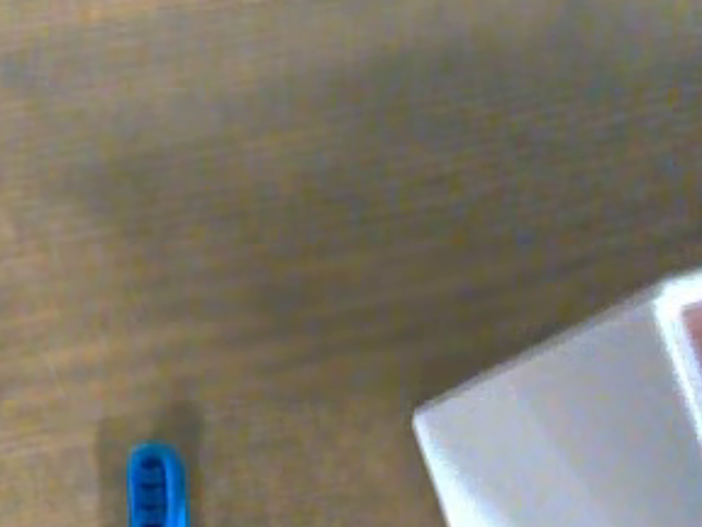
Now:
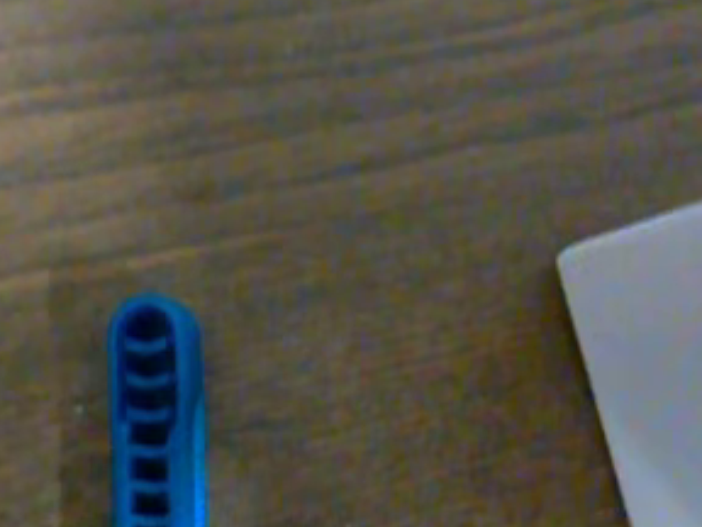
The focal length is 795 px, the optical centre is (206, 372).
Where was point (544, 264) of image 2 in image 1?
[406, 425]
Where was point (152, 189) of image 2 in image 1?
[158, 382]
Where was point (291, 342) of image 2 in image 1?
[243, 475]
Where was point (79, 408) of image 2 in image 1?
[111, 515]
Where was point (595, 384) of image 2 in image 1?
[440, 501]
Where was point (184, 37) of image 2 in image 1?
[178, 292]
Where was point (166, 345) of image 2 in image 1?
[163, 477]
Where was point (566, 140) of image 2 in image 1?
[419, 346]
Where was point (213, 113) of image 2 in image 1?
[195, 336]
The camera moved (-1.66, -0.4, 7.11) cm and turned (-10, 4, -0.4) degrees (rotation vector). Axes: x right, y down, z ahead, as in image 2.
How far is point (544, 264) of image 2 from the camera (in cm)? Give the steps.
In image 1: (406, 425)
Lens distortion: small
With the camera's turn undone = (406, 425) rotated by (10, -4, 0.4) degrees = (348, 287)
Shift in x = 348 − 544 = -196 px
Pixels from centre = 348 − 206 = 142 px
Depth = (focal length × move right − pixels from centre × move ahead) ÷ shift = (795 × (-1.66) − 142 × 7.11) ÷ (-196) = (-1319.7 − 1009.62) ÷ (-196) = -2329.32 ÷ (-196) = 11.9 cm
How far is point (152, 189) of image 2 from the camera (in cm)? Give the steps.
In image 1: (158, 382)
Lens distortion: small
With the camera's turn undone = (158, 382) rotated by (10, -4, 0.4) degrees = (101, 241)
Shift in y = 241 − 189 = 52 px
Pixels from centre = 241 − 372 = -131 px
Depth = (focal length × move down − pixels from centre × move ahead) ÷ shift = (795 × (-0.4) − (-131) × 7.11) ÷ 52 = (-318 − (-931.41)) ÷ 52 = 613.41 ÷ 52 = 11.8 cm
